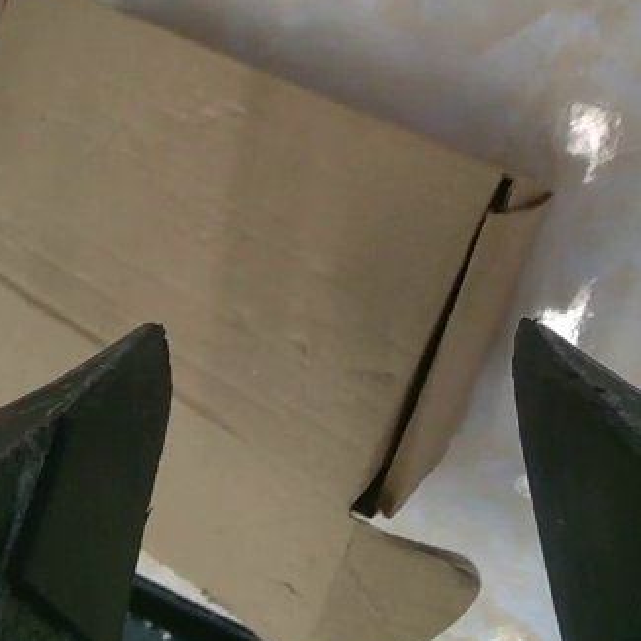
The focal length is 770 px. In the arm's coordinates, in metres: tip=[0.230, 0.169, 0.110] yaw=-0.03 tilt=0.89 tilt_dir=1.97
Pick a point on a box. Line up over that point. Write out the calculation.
Box: at (326, 261)
Where the gripper would land: (426, 302)
Error right in the image: about -0.028 m
Error up in the image: about 0.008 m
Image right, in the arm's axes = (cos(yaw), sin(yaw)) = (cos(-0.03), sin(-0.03)) = (1.000, -0.030)
Image up, in the arm's axes = (-sin(yaw), cos(yaw)) = (0.030, 1.000)
Move = error right * image right + error up * image up = -0.028 * (1.000, -0.030) + 0.008 * (0.030, 1.000) = (-0.028, 0.009) m
Goal = tip + move = (0.230, 0.169) + (-0.028, 0.009) = (0.202, 0.178) m
Length of the move = sqrt((-0.028)^2 + 0.009^2) = 0.029 m
Already lined up (within 0.02 m)? 0.029 >= 0.02, so no
